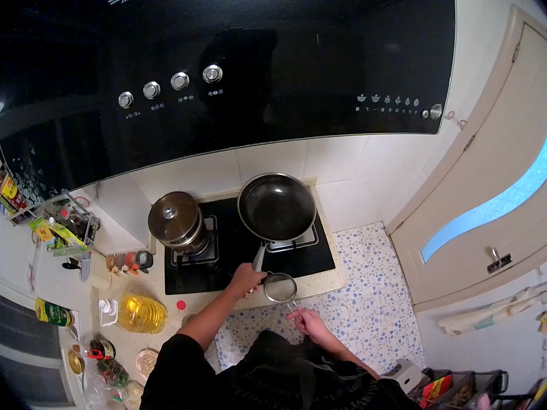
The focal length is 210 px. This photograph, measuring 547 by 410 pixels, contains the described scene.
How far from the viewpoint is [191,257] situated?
83.8cm

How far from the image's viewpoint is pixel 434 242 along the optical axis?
122.9cm

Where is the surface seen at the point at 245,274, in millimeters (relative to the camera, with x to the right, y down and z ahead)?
(-83, 204, 591)

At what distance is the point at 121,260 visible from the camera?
81.4cm

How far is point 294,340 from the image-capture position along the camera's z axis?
1313 millimetres

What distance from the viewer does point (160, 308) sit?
725 mm

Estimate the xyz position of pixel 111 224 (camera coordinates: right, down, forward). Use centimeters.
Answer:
(-67.3, 8.3, 68.7)

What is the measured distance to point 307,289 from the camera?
832 millimetres

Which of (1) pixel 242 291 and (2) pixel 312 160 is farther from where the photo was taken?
(2) pixel 312 160

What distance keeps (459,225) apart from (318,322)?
1180 mm

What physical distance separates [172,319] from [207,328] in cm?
47.4

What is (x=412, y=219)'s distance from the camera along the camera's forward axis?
4.611 feet

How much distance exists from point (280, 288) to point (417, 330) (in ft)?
4.84

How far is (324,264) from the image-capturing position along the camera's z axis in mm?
894

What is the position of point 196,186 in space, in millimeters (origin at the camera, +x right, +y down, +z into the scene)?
(-367, -87, 962)

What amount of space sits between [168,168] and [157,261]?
0.45m

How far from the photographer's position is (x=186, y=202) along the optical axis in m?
0.74

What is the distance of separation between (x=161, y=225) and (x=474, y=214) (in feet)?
5.37

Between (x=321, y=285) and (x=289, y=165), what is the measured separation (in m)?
0.56
